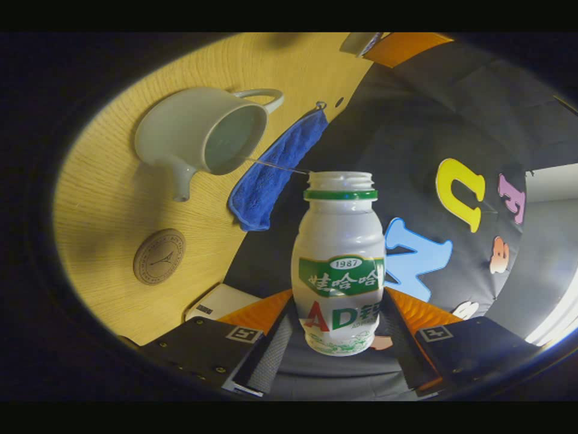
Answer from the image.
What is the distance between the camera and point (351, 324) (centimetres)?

9.4 centimetres

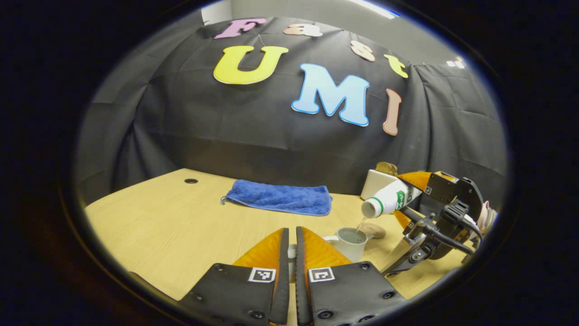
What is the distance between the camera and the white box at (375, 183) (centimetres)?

61.1 centimetres

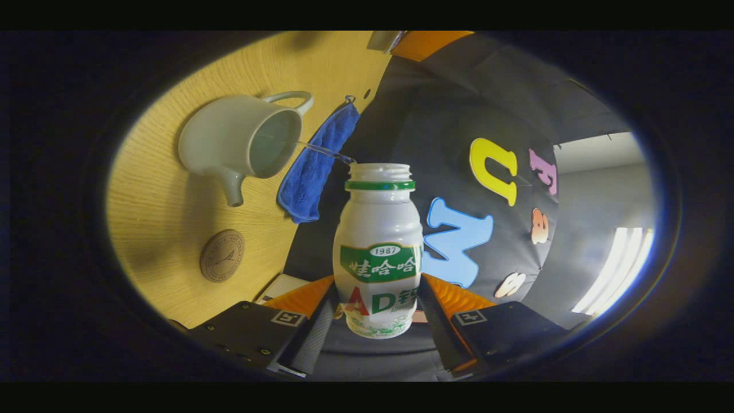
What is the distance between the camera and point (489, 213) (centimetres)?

51.9 centimetres

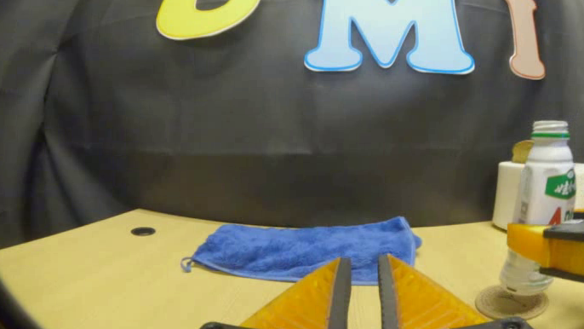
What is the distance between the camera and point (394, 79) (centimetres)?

55.0 centimetres

